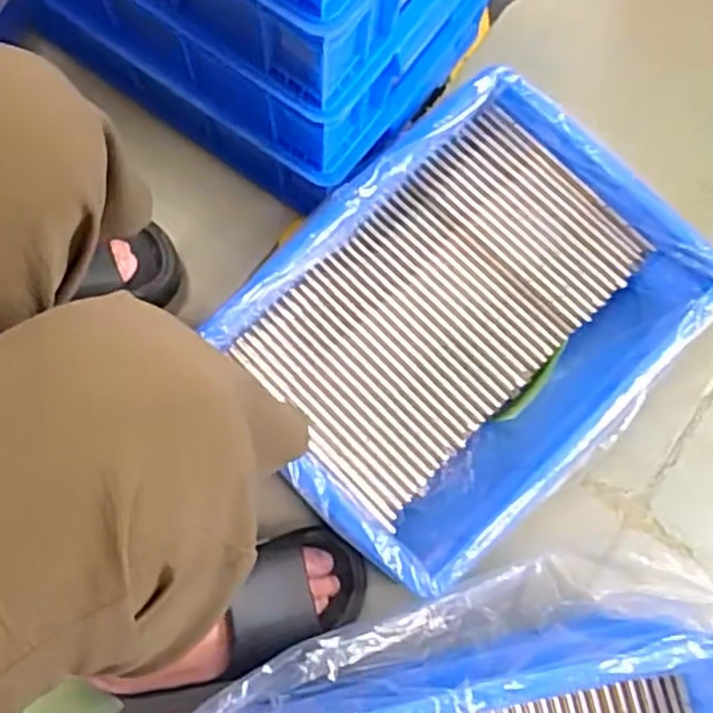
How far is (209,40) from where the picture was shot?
61.9cm

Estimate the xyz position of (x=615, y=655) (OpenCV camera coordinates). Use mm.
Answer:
(174, 201, 512)

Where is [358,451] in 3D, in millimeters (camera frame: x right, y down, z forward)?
(2, 87, 693)

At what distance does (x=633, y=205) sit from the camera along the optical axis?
0.722 meters

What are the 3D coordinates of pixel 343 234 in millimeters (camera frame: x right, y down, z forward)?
(-12, -114, 718)

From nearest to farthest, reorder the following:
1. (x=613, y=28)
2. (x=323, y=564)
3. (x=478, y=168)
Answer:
(x=323, y=564) < (x=478, y=168) < (x=613, y=28)

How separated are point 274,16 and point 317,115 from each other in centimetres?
9.2

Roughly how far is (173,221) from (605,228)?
43.1 cm

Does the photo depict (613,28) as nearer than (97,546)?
No

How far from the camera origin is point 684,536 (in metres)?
0.738

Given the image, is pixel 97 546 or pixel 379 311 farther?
pixel 379 311

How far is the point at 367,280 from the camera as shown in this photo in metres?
0.728

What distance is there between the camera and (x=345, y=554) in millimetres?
677

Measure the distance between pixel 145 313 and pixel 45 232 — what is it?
0.081 metres

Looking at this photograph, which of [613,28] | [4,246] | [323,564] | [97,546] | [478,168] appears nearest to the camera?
[97,546]

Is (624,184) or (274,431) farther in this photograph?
(624,184)

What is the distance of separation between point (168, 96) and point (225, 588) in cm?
53.9

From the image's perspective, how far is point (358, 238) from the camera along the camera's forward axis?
731 mm

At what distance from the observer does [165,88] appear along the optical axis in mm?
741

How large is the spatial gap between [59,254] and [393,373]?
1.272ft

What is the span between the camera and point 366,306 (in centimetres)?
72.2

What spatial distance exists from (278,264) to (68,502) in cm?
40.9

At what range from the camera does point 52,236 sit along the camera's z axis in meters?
0.374
